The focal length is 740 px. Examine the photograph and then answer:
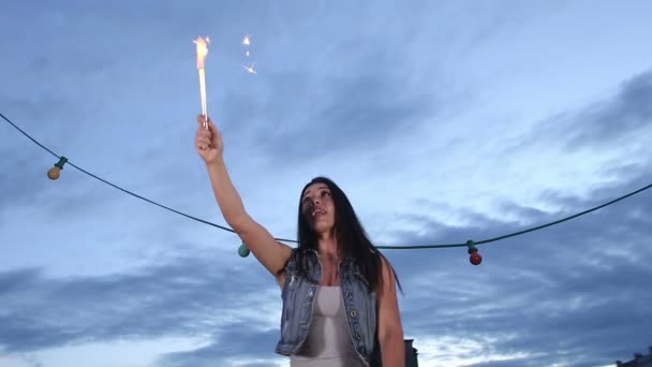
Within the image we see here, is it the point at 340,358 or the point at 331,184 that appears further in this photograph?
the point at 331,184

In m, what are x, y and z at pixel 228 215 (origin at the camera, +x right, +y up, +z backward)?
(-0.41, -0.13, -3.13)

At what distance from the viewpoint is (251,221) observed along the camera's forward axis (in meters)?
3.19

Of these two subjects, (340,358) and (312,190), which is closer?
(340,358)

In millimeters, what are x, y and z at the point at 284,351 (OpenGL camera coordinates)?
(-173, -701, -3109)

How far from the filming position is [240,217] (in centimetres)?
315

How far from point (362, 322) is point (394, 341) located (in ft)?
0.67

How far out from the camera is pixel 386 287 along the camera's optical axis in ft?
11.1

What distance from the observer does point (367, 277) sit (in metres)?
3.32

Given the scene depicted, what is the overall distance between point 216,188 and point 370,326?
0.88 meters

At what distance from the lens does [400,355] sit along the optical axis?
10.6ft

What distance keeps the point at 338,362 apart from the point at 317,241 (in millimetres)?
666

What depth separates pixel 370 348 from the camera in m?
3.13

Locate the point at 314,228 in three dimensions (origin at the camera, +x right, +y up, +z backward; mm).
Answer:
(-53, -211, -3533)

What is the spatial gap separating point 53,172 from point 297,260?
3.23 metres

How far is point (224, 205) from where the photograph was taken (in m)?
3.12

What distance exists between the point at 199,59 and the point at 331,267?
3.59ft

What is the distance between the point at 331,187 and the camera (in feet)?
11.9

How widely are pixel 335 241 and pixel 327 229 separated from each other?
7cm

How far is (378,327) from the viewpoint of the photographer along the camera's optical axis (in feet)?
10.7
